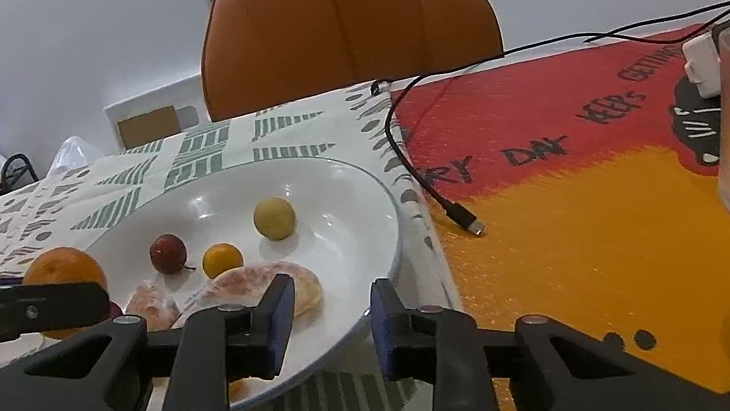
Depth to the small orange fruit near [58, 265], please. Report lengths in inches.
approximately 7.2 inches

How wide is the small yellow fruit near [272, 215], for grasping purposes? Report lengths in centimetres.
approximately 2.7 centimetres

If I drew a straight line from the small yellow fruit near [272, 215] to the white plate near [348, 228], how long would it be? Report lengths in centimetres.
approximately 5.3 centimetres

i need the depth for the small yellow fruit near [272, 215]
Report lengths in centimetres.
approximately 29.9 centimetres

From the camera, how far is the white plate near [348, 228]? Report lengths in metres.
approximately 0.274 metres

